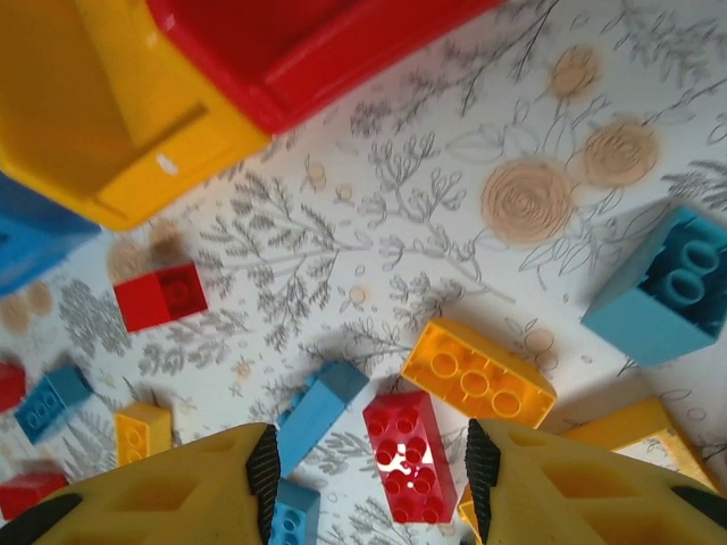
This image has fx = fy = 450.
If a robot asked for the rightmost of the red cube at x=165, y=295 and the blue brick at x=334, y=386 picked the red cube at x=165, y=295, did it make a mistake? yes
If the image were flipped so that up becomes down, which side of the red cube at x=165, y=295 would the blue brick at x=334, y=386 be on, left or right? right
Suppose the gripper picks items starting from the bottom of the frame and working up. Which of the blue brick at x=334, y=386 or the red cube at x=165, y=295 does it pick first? the blue brick
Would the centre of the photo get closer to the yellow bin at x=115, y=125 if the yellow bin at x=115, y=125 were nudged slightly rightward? yes
